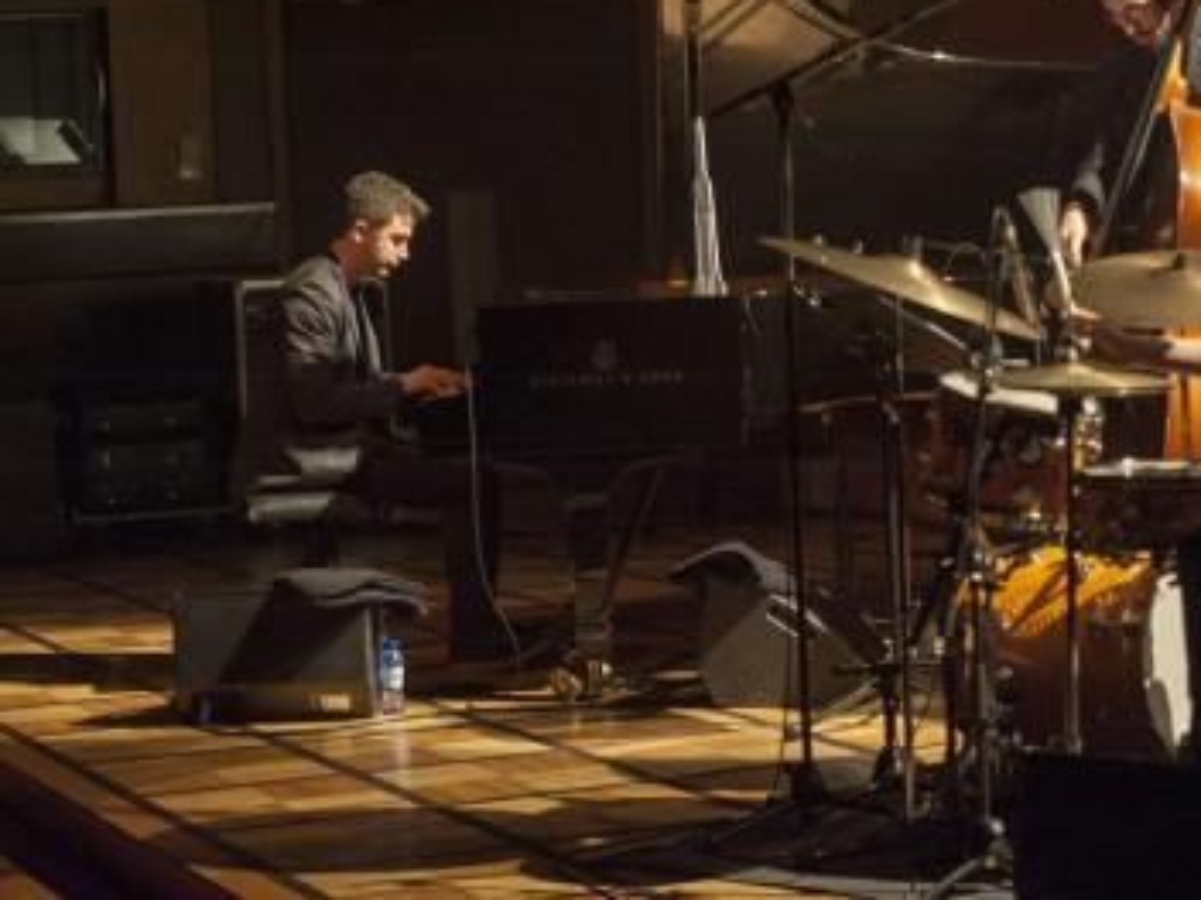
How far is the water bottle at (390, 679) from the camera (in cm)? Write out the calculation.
Opposite edges: (391, 637), (391, 714)
Actual size across the line of sight: about 18.2 cm
Size in pixels = 714 - 637 = 77 px
Focal length: about 5910 px
Distance = focal length * actual size / size in pixels = 5910 * 18.2 / 77 = 1396.9 cm
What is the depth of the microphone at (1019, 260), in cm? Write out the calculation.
Opposite edges: (1004, 207), (1032, 326)
Actual size across the line of sight: about 22.5 cm
Size in pixels = sqrt((1032 - 1004)^2 + (326 - 207)^2) = 122 px
Distance = focal length * actual size / size in pixels = 5910 * 22.5 / 122 = 1090.0 cm
